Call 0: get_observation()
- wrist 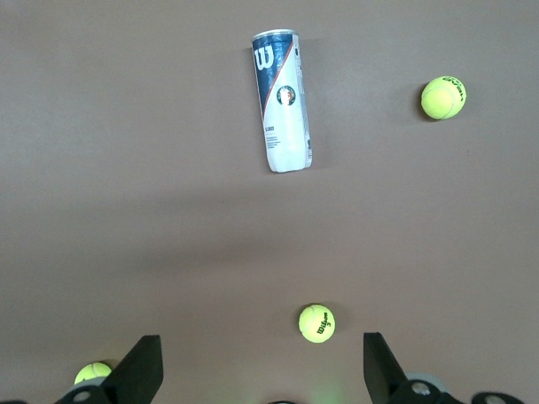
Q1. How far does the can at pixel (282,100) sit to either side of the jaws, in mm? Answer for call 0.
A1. I need to move sideways to line up with the can at pixel (282,100), and the move is 9 millimeters to the right.

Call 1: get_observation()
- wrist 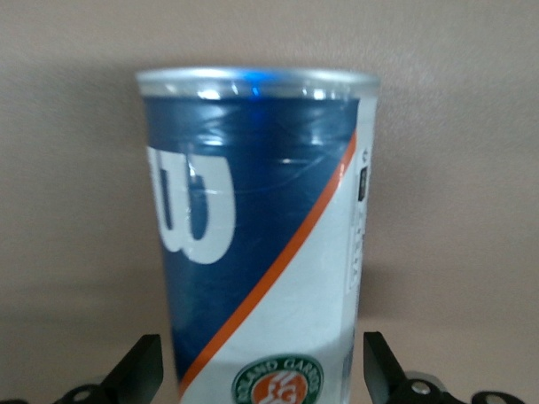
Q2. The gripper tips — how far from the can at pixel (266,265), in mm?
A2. The separation between the fingertips and the can at pixel (266,265) measures 75 millimeters.

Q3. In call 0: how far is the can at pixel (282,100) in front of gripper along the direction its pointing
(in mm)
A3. Moving straight along its axis, the tool tip reaches the level of the can at pixel (282,100) after 381 millimeters.

